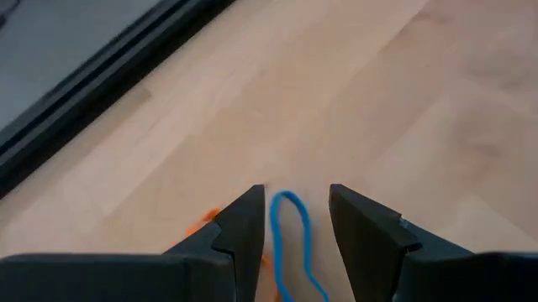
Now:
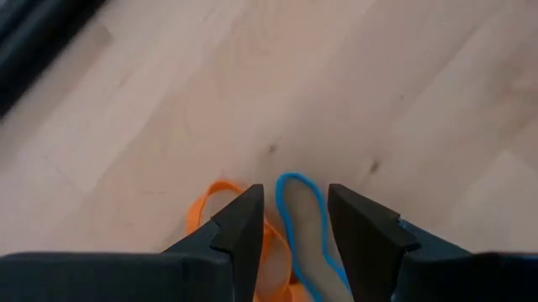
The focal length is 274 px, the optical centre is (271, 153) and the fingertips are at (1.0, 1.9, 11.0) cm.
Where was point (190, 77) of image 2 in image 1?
[207, 123]
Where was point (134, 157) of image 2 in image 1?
[152, 186]
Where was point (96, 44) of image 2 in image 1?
[136, 102]
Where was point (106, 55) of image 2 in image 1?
[143, 108]
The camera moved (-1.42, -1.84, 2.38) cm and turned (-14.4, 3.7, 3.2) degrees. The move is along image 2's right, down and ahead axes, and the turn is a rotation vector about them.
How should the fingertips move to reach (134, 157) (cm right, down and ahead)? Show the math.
Match in image 1: (152, 186)
Lens distortion: small
Without the rotation = (152, 186) rotated by (14.4, -3.7, -3.2) degrees = (131, 124)
Parallax in y = 124 - 157 = -33 px
Pixels from centre = 124 - 153 = -29 px
Depth = (focal length × move down - pixels from centre × move ahead) / parallax = (274 × (-1.84) - (-29) × 2.38) / (-33) = (-504.16 - (-69.02)) / (-33) = -435.14 / (-33) = 13.2 cm
Right of the camera = (x - centre x) × depth / focal length = (134 - 271) × 13.2 / 274 = -6.6 cm
Down from the camera = (y - centre y) × depth / focal length = (157 - 153) × 13.2 / 274 = 0.2 cm
Offset = (right, down, depth) - fingertips = (-6.6, 0.2, 13.2) - (1.0, 1.9, 11.0) = (-7.6, -1.7, 2.2) cm
If I closed now, would that point be between the fingertips? no
